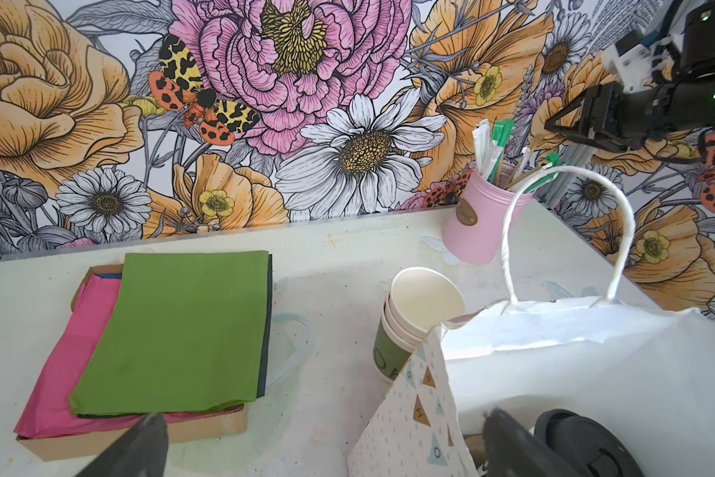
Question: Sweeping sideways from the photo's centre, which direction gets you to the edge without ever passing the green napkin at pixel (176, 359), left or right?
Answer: right

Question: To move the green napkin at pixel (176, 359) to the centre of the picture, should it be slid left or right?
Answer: right

